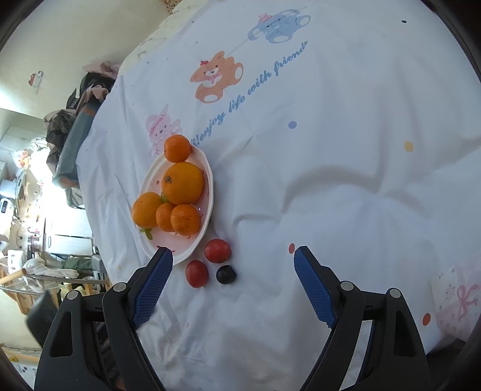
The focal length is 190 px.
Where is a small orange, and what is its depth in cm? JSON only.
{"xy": [184, 216], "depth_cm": 23.6}
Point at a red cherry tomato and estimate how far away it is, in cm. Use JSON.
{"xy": [218, 251], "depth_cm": 21.1}
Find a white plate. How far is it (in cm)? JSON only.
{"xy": [156, 174], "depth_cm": 33.4}
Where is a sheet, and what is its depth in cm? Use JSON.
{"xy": [336, 129], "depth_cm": 16.0}
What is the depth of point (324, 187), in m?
0.167
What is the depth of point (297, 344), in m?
0.134
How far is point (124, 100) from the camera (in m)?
0.498
